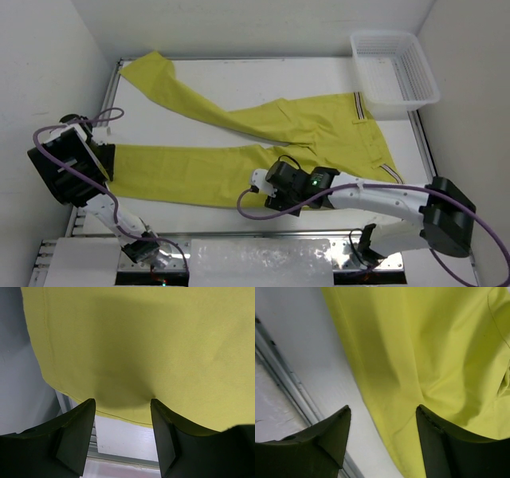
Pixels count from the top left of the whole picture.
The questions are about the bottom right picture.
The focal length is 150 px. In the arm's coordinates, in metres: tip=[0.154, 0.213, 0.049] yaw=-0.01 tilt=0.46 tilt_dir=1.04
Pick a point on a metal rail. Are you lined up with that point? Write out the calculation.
Metal rail: at (283, 386)
Where the gripper would land: (372, 381)
Gap right in the picture ≈ -0.103 m
Gap up in the picture ≈ 0.007 m (as if seen from straight overhead; perspective puts the point's pixel below the landing spot)
Picture right, in the arm's axes = (cos(yaw), sin(yaw)) = (cos(-0.01), sin(-0.01)) = (1.000, -0.010)
Picture up, in the arm's axes = (-sin(yaw), cos(yaw)) = (0.010, 1.000)
Move = gap right × picture right + gap up × picture up = -0.103 × (1.000, -0.010) + 0.007 × (0.010, 1.000) = (-0.103, 0.008) m
Target = tip + move = (0.154, 0.213) + (-0.103, 0.008) = (0.051, 0.221) m
Distance to move = √((-0.103)² + 0.008²) = 0.103 m
Lined up (within 0.02 m)? 0.103 ≥ 0.02, so no
